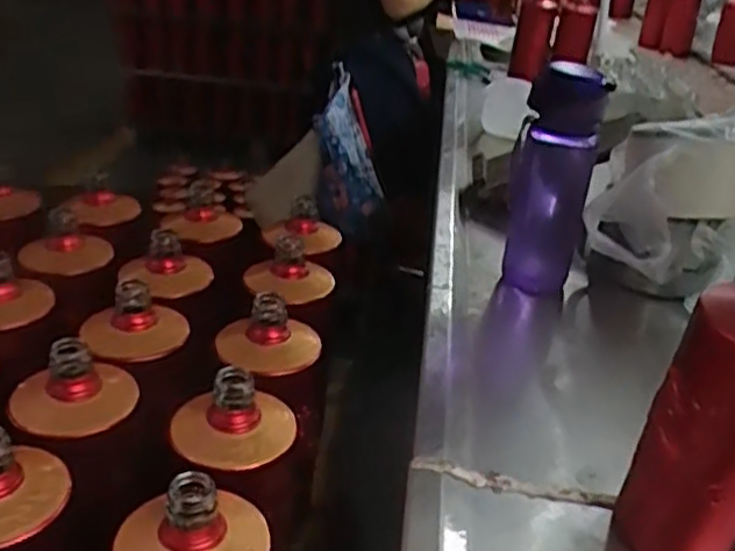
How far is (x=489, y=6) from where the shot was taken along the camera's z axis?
105.98 inches

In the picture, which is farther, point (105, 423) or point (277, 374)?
point (277, 374)

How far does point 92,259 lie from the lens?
674 mm

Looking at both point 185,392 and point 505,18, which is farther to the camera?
point 505,18

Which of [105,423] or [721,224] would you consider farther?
[721,224]

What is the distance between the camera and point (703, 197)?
76.8 cm

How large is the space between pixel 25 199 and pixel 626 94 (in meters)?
1.092

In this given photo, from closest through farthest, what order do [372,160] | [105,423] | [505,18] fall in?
1. [105,423]
2. [372,160]
3. [505,18]

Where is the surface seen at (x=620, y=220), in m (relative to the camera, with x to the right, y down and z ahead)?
(0.254, -0.056, 0.778)

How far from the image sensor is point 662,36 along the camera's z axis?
2.267 m

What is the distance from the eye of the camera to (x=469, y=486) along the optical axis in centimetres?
54.1

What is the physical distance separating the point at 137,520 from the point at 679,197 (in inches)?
23.30

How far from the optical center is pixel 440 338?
697 mm

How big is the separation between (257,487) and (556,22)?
1.610 metres

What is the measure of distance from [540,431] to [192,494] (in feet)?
1.041

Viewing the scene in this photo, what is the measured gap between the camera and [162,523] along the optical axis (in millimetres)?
403

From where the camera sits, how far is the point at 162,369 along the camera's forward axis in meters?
0.565

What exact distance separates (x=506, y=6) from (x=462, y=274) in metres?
2.175

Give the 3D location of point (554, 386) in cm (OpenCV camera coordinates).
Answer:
(16.9, 10.0, 69.9)

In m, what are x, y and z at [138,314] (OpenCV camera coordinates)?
(-0.169, 0.029, 0.571)

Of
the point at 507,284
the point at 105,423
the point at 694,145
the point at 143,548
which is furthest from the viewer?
the point at 507,284

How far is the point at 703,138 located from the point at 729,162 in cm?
4.0

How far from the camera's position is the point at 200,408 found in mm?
508
